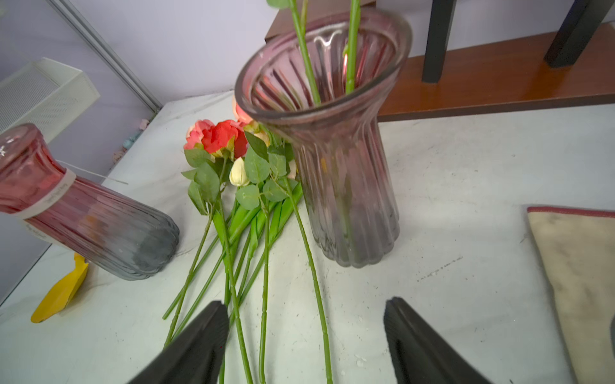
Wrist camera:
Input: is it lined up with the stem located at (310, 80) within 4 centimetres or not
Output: Nope.
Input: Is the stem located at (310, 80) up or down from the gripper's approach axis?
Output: Up.
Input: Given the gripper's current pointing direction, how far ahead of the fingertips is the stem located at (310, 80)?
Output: 0.105 metres.
